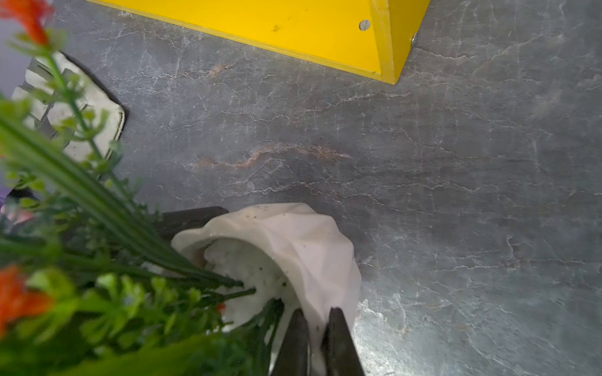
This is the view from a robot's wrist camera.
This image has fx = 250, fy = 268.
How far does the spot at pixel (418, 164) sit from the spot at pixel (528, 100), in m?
Approximately 0.084 meters.
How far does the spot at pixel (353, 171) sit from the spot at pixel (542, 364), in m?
Approximately 0.172 meters.
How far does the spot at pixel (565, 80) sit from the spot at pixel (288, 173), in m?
Approximately 0.217 meters.
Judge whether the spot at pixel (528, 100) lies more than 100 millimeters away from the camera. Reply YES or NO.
YES.
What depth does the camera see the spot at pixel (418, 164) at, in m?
Approximately 0.197 meters.
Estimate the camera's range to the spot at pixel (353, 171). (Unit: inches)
Approximately 8.5 inches.
